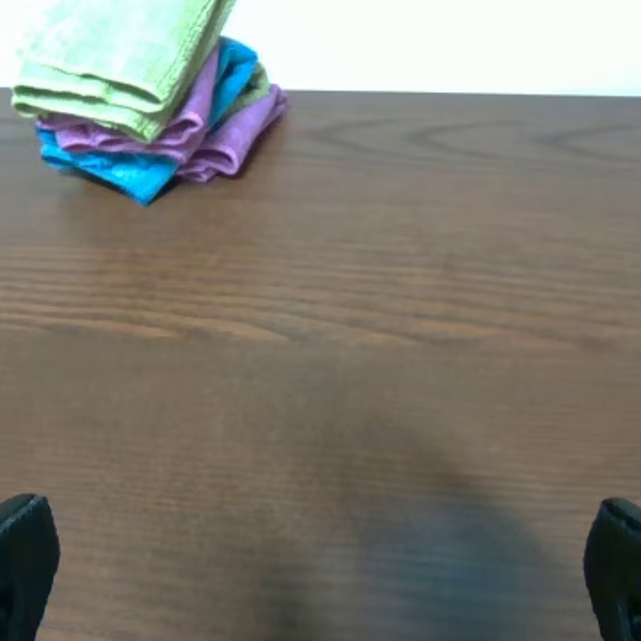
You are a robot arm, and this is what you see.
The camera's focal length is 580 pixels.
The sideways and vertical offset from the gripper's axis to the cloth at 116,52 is 126 millimeters left and 65 millimeters up.
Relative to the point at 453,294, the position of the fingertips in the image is lower.
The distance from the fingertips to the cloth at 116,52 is 355 millimeters.
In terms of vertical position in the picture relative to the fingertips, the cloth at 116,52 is further up.
